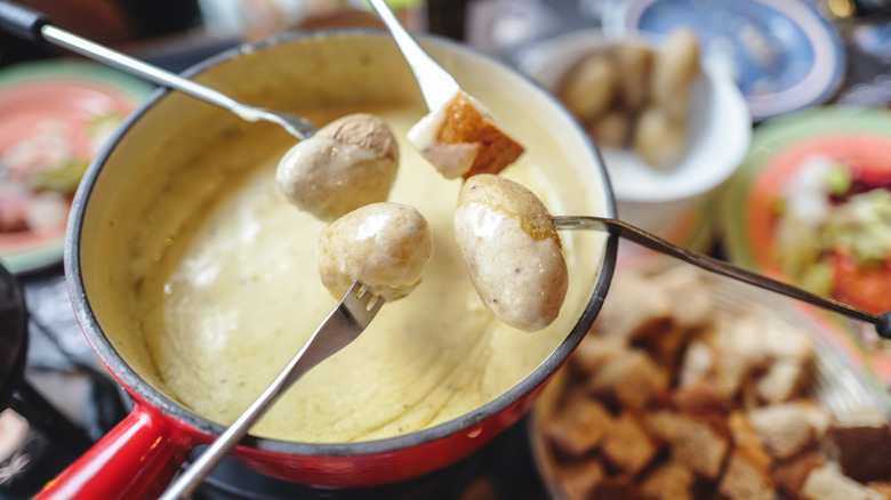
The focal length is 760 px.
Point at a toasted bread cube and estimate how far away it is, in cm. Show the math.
Position in the image: (464, 139)
Edges: (412, 127), (520, 154)
Size in the image = sqrt((520 - 412)**2 + (154 - 127)**2) = 111 px
True size ~ 3.8 cm
Depth = focal length * true size / size in the image = 760 * 3.8 / 111 = 26.0 cm
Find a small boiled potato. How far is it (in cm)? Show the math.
Position in the image: (511, 251)
Edges: (479, 175), (543, 327)
Size in the image = sqrt((543 - 479)**2 + (327 - 175)**2) = 165 px
True size ~ 5.1 cm
Depth = focal length * true size / size in the image = 760 * 5.1 / 165 = 23.5 cm
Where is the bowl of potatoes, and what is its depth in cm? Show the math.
Position in the image: (648, 115)
Edges: (554, 38), (723, 179)
Size in the image = sqrt((723 - 554)**2 + (179 - 38)**2) = 220 px
True size ~ 14.7 cm
Depth = focal length * true size / size in the image = 760 * 14.7 / 220 = 50.8 cm
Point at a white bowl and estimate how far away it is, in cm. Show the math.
Position in the image: (703, 129)
Edges: (529, 49), (732, 170)
Size in the image = sqrt((732 - 529)**2 + (170 - 49)**2) = 236 px
True size ~ 15.8 cm
Depth = focal length * true size / size in the image = 760 * 15.8 / 236 = 50.9 cm
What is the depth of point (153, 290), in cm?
31.2
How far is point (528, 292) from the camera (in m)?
0.228
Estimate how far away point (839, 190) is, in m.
0.500
